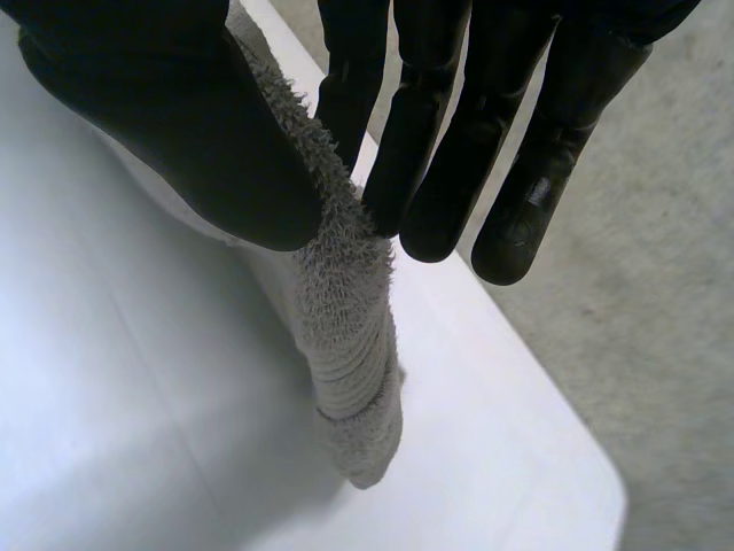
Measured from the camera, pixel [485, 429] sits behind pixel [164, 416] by 0.195 metres.
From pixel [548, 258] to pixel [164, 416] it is 0.556 metres.
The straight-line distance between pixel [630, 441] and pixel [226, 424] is 0.591 metres.
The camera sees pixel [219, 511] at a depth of 0.299 metres.
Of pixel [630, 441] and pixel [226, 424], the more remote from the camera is pixel [630, 441].
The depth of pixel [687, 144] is 0.546 metres.
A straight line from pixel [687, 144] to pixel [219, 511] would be 0.634 metres long.
